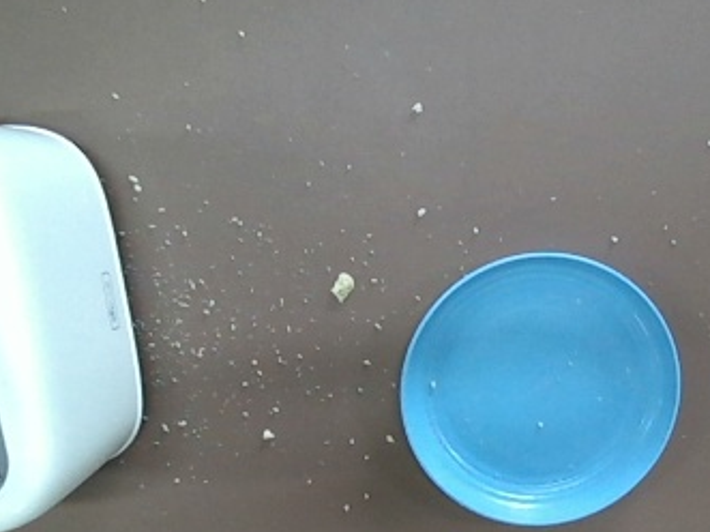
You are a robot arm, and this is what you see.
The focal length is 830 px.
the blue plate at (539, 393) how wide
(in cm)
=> 19.6 cm
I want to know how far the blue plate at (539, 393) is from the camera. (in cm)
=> 60.1 cm
